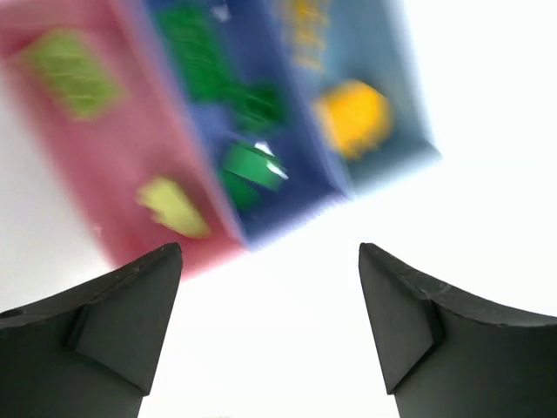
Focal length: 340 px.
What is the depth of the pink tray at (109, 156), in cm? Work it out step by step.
Physical size ≈ 8.7 cm
Opposite edges: (55, 161), (167, 98)
Size in pixels = sqrt((167 - 55)^2 + (161 - 98)^2) = 129 px
Distance = focal length * physical size / size in pixels = 340 * 8.7 / 129 = 22.9 cm
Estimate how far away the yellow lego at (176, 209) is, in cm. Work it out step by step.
Physical size ≈ 2.6 cm
Opposite edges: (160, 224), (189, 199)
Size in pixels = sqrt((189 - 160)^2 + (224 - 199)^2) = 38 px
Distance = focal length * physical size / size in pixels = 340 * 2.6 / 38 = 23.3 cm
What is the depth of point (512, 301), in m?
0.391
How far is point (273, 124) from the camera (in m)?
0.263
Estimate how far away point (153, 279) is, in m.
0.119
